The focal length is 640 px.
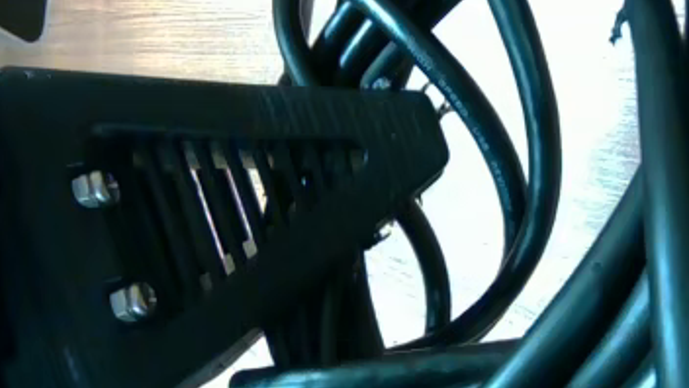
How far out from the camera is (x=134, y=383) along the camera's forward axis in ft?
0.357

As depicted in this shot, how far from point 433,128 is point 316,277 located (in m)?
0.036

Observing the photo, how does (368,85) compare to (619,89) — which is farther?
(619,89)

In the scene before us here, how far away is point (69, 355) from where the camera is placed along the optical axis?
0.107 metres

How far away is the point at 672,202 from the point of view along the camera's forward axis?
0.204ft

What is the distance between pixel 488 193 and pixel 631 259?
219mm

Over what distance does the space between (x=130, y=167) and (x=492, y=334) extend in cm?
21.3

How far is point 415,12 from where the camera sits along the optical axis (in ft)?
0.386

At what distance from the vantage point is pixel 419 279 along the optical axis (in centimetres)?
31.9

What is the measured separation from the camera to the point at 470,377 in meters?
0.082

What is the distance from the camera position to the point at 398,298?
33.1 cm

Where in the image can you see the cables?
(631, 291)

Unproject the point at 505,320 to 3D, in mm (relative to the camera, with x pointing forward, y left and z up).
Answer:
(281, -74, -58)

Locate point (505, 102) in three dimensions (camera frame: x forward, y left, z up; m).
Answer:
(0.277, -0.071, 0.040)

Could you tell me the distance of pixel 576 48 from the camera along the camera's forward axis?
0.821 ft

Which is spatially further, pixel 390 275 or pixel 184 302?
pixel 390 275

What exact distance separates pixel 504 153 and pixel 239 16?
333 mm

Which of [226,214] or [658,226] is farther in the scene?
[226,214]
